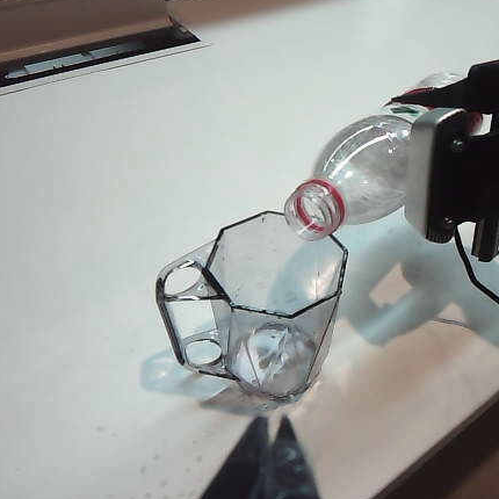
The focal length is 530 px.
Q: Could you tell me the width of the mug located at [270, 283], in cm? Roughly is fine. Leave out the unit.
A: 10
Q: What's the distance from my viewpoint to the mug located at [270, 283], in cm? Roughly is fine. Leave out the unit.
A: 34
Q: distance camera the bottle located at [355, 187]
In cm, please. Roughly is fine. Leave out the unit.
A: 31
